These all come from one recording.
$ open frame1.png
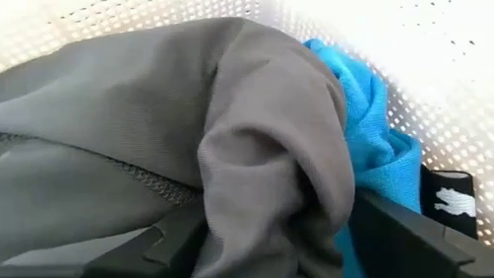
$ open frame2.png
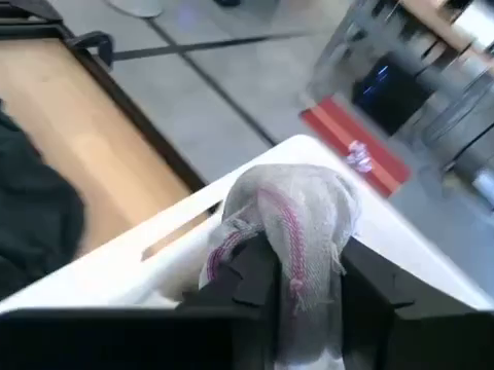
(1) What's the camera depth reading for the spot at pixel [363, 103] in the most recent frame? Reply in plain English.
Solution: The distance from the camera to the spot at pixel [363, 103] in the most recent frame is 103.4 inches.
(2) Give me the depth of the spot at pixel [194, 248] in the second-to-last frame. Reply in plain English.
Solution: The distance from the camera to the spot at pixel [194, 248] in the second-to-last frame is 2.7 inches.
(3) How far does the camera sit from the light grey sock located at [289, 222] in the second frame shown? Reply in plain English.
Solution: Relative to the camera, the light grey sock located at [289, 222] in the second frame shown sits at a depth of 3.2 inches.
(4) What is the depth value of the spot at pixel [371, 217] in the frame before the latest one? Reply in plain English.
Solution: The distance from the camera to the spot at pixel [371, 217] in the frame before the latest one comes out to 3.5 inches.
